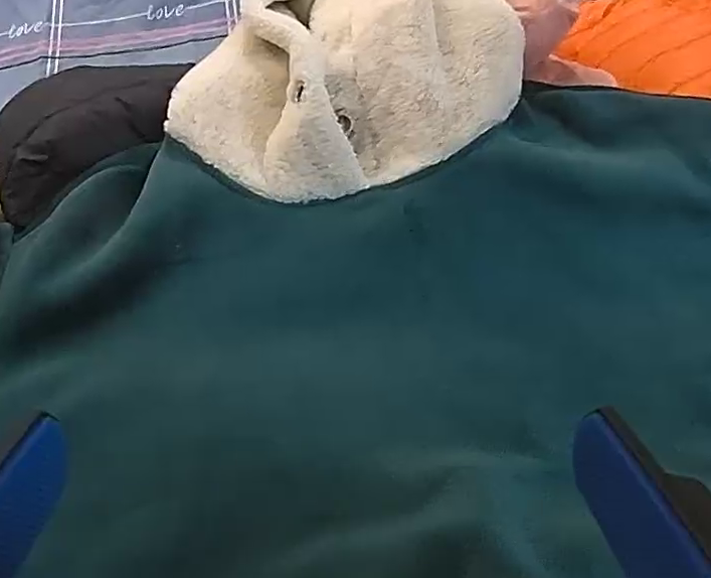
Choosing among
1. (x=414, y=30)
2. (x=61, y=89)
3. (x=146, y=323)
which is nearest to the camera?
(x=146, y=323)

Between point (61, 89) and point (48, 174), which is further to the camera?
point (61, 89)

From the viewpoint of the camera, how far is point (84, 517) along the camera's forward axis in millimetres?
247

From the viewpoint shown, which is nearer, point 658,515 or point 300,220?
point 658,515

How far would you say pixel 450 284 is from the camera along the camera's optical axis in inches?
13.35

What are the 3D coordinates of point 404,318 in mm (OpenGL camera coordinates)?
(26, -16, -329)

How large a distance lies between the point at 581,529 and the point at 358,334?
0.150 m

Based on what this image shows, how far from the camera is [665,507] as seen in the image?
84 millimetres

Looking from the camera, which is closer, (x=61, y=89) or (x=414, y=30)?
(x=414, y=30)

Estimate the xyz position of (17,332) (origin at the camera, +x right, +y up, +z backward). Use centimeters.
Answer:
(-20.1, -2.9, -33.4)

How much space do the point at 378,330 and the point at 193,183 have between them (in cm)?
15.7

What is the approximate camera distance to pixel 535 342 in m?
0.311

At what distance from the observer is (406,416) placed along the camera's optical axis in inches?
11.29

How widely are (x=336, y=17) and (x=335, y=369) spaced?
27.5 cm

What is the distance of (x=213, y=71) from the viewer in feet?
1.384

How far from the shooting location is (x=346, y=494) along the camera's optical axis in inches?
9.97

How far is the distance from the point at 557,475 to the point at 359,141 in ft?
0.770

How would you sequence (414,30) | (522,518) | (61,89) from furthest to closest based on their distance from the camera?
(61,89) > (414,30) > (522,518)

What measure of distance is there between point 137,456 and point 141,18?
91.9 cm

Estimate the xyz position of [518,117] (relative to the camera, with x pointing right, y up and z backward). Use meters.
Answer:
(0.110, 0.113, -0.396)

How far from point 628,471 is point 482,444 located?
0.180 metres

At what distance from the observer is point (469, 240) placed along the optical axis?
0.352 m

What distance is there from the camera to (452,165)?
0.373 meters
